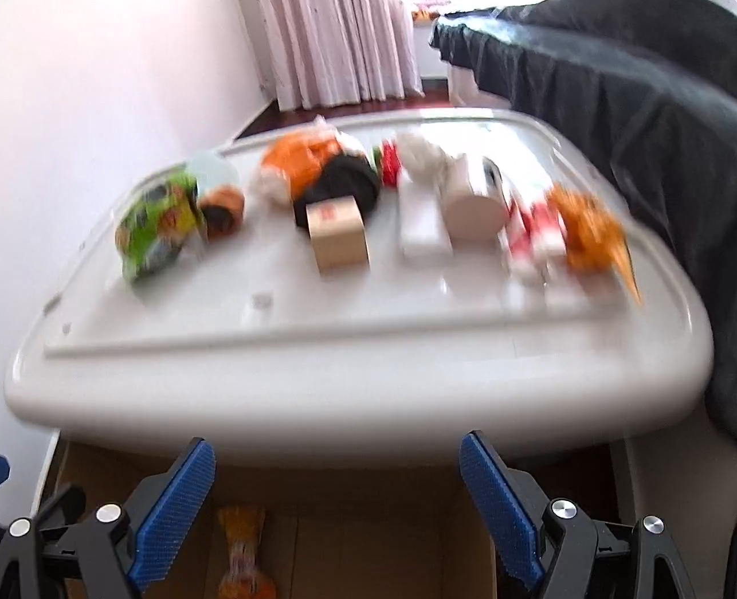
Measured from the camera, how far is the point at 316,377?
0.183m

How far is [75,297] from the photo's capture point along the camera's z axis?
289 millimetres

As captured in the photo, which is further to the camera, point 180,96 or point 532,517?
point 180,96

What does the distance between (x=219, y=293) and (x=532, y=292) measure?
21.7 cm

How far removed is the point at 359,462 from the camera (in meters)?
0.166

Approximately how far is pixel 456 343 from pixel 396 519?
1.016 feet

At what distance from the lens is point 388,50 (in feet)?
5.073

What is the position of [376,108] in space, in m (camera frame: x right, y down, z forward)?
(0.062, -1.018, 1.679)

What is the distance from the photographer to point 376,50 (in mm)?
1534

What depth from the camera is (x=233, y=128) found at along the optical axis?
1402 millimetres

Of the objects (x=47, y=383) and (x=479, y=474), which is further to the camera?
(x=47, y=383)

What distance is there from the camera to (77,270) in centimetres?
33.1

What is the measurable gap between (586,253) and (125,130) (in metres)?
1.065

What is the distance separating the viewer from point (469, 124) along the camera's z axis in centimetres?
42.7

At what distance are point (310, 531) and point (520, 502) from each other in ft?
1.390

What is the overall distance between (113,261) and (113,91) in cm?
74.6

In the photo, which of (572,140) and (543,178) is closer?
(543,178)

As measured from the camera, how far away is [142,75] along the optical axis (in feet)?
2.477

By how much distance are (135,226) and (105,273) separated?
9.8 centimetres

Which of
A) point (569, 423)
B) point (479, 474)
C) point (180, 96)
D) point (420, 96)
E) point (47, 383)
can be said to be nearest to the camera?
point (479, 474)

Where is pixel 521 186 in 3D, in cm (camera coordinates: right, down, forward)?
(14.5, -11.0, 30.3)

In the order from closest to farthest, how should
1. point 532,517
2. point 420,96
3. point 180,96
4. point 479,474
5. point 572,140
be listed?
1. point 532,517
2. point 479,474
3. point 572,140
4. point 180,96
5. point 420,96

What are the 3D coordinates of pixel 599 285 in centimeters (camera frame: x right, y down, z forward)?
(15.8, -1.5, 20.5)
